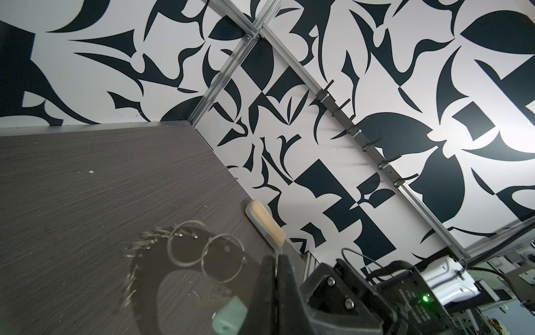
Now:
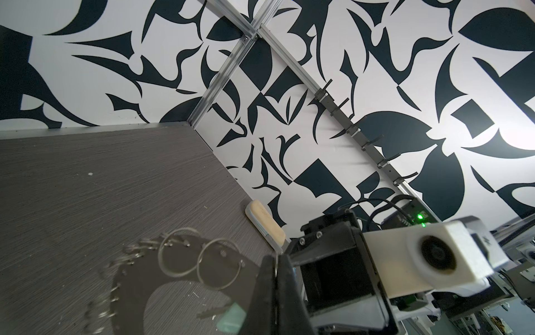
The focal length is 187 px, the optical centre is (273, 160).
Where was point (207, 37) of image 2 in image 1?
[209, 36]
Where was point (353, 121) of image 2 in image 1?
[354, 121]
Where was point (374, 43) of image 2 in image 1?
[376, 45]
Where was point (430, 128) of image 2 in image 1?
[430, 130]
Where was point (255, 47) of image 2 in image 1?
[257, 46]
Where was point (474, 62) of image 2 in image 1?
[475, 65]
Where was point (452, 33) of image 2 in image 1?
[454, 35]
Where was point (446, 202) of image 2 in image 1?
[446, 203]
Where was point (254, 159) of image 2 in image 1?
[254, 159]
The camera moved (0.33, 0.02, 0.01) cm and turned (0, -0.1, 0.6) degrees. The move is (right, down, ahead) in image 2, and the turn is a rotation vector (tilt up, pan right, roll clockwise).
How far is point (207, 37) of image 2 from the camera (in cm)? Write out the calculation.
In image 1: (209, 36)
Lens distortion: small, but non-square pixels can throw off triangulation
Depth by eye ≈ 56.4 cm
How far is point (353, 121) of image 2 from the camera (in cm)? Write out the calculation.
In image 1: (354, 121)
Lens distortion: small
Corrected for the turn = (354, 121) rotated by (0, 0.1, -0.6) degrees = (354, 120)
Shift in x = 354 - 353 = 1 px, too small to triangulate
Depth by eye ≈ 64.6 cm
